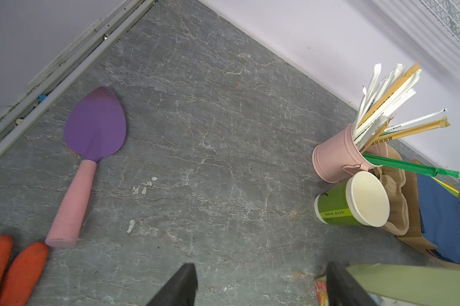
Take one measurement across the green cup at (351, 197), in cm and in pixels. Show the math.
Actual size ≈ 8.1 cm
Edges: (350, 225), (353, 176)
Size in pixels = sqrt((353 - 350)^2 + (225 - 176)^2) = 49 px
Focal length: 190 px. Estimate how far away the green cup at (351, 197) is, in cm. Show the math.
Distance = focal length * actual size / size in pixels = 190 * 8.1 / 49 = 31.4 cm
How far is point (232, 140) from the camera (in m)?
0.382
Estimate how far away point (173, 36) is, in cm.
40.3
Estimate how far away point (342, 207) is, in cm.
33.3
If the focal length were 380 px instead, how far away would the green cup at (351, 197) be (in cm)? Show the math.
Distance = focal length * actual size / size in pixels = 380 * 8.1 / 49 = 62.8 cm
